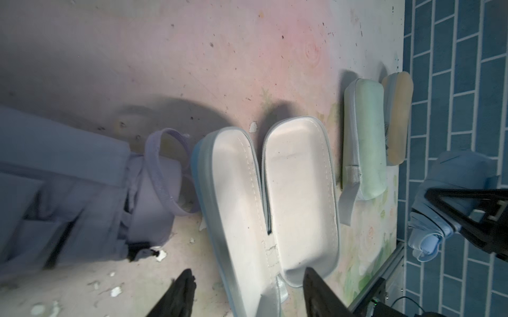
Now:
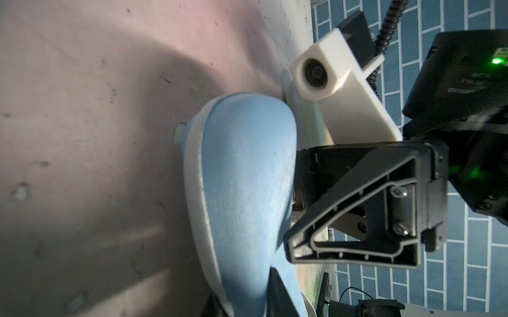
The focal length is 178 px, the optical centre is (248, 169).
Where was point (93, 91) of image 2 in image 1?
[223, 107]
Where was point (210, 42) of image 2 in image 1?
[277, 70]
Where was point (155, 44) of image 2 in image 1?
[247, 80]
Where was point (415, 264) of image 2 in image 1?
moved
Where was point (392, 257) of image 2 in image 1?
moved
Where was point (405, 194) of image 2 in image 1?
moved
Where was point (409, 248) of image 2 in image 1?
moved
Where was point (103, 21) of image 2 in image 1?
[228, 76]
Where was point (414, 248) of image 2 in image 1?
moved
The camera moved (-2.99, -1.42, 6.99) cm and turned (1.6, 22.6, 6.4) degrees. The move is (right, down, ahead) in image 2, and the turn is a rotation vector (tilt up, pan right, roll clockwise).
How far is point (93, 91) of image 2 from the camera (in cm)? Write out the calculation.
Same point in image 1: (223, 107)
Lens distortion: small
Without the rotation = (223, 107) rotated by (-1.6, -22.6, -6.4) degrees = (135, 111)
Parallax in x = 135 - 93 = 42 px
Pixels from centre = 135 - 248 = -113 px
Depth = (focal length * move right - pixels from centre * move ahead) / parallax = (178 * (-2.99) - (-113) * 6.99) / 42 = (-532.22 - (-789.87)) / 42 = 257.65 / 42 = 6.1 cm
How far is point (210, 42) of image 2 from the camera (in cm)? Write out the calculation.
Same point in image 1: (277, 70)
Lens distortion: small, but non-square pixels can throw off triangulation
Depth ~ 11.3 cm
